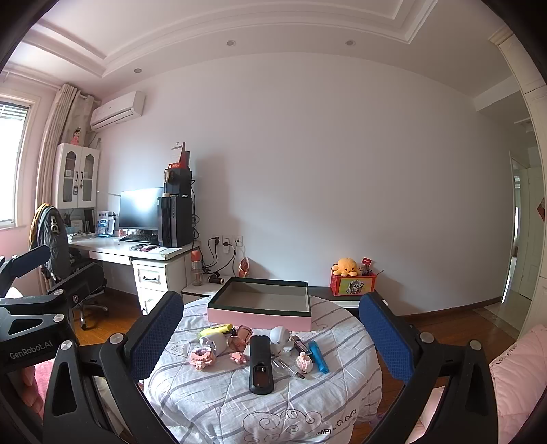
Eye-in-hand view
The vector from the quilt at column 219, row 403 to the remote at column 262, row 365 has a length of 0.12 m.
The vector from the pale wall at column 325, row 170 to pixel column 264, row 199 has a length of 0.54 m.
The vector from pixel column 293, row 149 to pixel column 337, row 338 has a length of 1.48 m.
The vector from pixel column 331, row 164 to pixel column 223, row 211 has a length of 0.96 m.
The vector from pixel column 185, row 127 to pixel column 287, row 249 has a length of 1.45 m.
